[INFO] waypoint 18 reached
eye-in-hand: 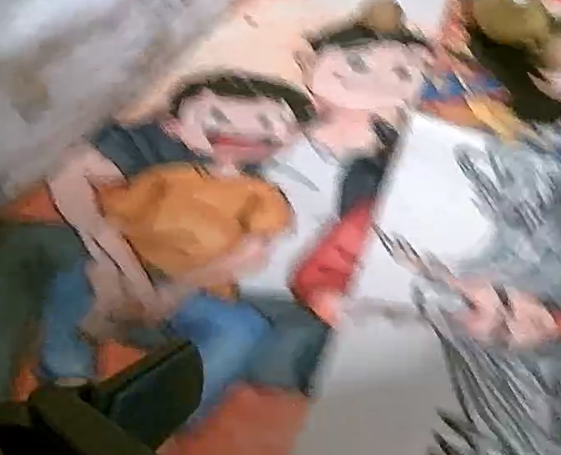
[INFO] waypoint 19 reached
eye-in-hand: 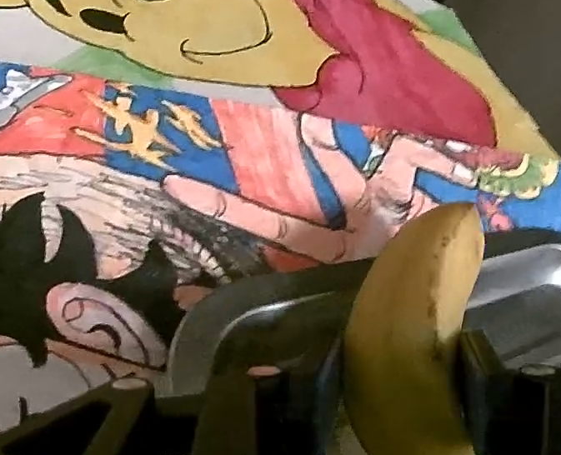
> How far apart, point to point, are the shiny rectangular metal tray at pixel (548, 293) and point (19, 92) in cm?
21.9
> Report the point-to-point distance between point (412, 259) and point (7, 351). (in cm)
11.0
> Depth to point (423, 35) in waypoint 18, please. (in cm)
39.3
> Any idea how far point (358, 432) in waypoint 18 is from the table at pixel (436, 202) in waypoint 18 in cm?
11.8
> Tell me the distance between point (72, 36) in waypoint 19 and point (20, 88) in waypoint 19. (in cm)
6.7
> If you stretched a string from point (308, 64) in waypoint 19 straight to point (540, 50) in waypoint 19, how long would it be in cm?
105.1
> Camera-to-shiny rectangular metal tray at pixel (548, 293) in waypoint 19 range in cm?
24.2
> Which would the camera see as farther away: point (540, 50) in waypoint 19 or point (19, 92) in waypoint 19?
point (540, 50) in waypoint 19
